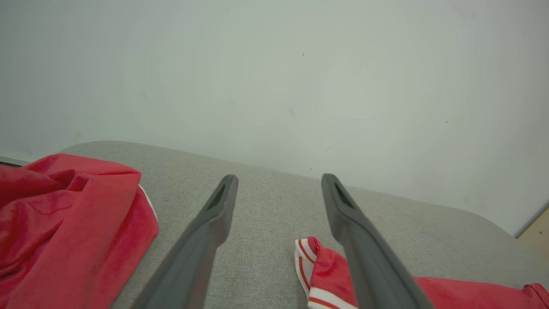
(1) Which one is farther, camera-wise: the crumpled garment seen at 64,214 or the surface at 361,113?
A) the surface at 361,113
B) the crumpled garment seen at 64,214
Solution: A
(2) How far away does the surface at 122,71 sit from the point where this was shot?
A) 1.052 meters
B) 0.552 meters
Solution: B
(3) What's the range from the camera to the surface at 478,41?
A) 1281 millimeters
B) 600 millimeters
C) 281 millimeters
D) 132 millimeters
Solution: B
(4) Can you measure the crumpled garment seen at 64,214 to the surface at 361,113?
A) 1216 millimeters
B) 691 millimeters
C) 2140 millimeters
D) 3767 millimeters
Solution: B
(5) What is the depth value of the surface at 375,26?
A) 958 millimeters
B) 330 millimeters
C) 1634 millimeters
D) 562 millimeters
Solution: D
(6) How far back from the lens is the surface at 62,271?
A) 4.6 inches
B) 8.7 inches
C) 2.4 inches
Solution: A
